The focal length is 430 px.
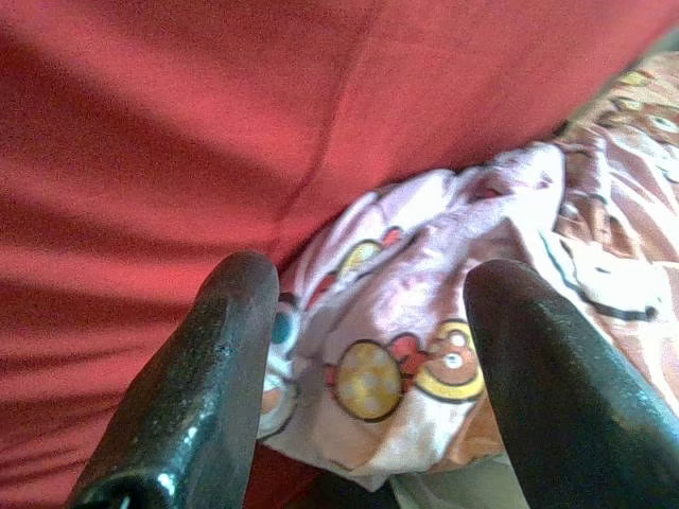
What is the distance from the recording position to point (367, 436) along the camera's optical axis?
0.362 meters

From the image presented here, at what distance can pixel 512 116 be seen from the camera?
50.1 centimetres

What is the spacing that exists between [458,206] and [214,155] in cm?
36.8

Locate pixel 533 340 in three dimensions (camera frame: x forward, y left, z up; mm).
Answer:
(73, -33, -15)

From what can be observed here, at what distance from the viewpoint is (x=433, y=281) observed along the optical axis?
0.425m

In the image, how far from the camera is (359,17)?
18.1cm

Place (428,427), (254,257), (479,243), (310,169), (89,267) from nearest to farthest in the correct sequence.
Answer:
(254,257) → (89,267) → (310,169) → (428,427) → (479,243)

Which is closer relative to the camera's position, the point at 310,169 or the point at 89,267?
the point at 89,267

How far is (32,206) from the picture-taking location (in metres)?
0.153

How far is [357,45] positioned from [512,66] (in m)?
0.230

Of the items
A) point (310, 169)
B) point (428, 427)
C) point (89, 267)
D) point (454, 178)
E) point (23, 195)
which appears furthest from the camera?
point (454, 178)

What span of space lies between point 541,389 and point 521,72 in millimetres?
395

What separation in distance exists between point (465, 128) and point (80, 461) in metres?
0.478

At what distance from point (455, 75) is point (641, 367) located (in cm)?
31.9

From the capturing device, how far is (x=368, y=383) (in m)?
0.379

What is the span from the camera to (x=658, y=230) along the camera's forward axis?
1.877 feet

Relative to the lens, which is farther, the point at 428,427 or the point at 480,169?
the point at 480,169

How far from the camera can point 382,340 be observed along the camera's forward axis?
15.37 inches

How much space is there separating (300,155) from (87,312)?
0.142 metres

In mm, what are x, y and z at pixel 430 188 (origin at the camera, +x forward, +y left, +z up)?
(515, -107, 77)

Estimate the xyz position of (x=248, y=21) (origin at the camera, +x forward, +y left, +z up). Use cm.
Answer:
(15.0, 3.2, 8.1)

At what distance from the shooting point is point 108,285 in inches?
8.60
